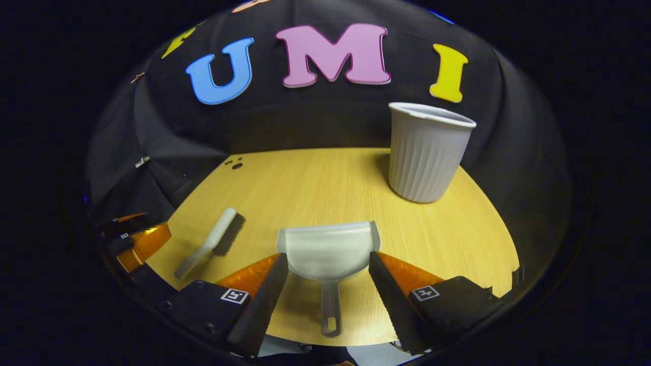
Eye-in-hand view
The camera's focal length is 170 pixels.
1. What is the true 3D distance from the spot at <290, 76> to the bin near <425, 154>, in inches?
17.9 in
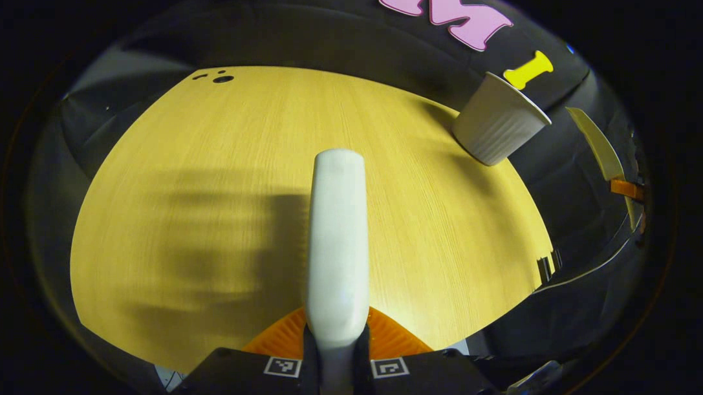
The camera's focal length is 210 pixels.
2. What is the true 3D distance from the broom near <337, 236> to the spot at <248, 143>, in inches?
9.6 in
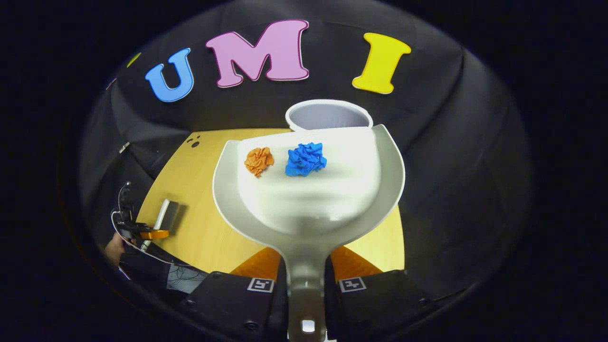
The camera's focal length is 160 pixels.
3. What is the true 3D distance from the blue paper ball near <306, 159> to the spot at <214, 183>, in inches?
4.2 in
